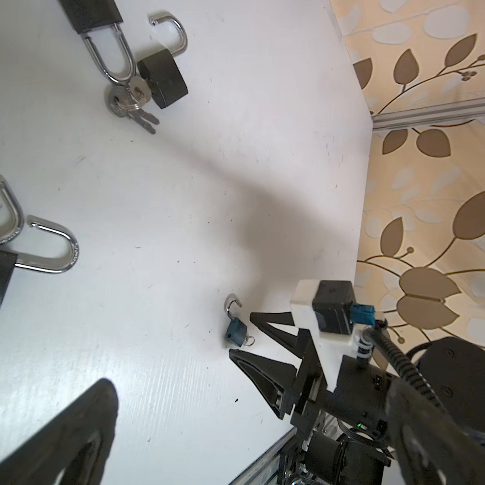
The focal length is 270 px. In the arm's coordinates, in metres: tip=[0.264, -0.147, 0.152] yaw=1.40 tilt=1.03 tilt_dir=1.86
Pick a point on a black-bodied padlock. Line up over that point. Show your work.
Black-bodied padlock: pixel (158, 69)
Going straight down, the gripper lands at: (64, 318)
Gap right in the picture ≈ 0.062 m
Gap up in the picture ≈ 0.163 m
Picture right, in the arm's axes = (cos(yaw), sin(yaw)) = (cos(1.40), sin(1.40)) = (0.170, 0.985)
Picture up, in the arm's axes = (-sin(yaw), cos(yaw)) = (-0.985, 0.170)
Move = gap right × picture right + gap up × picture up = 0.062 × (0.170, 0.985) + 0.163 × (-0.985, 0.170) = (-0.150, 0.089) m
New position = tip + move = (0.264, -0.147) + (-0.150, 0.089) = (0.114, -0.058) m
Length of the move = √((-0.150)² + 0.089²) = 0.174 m
Lined up before the move (within 0.02 m)? 0.174 ≥ 0.02, so no
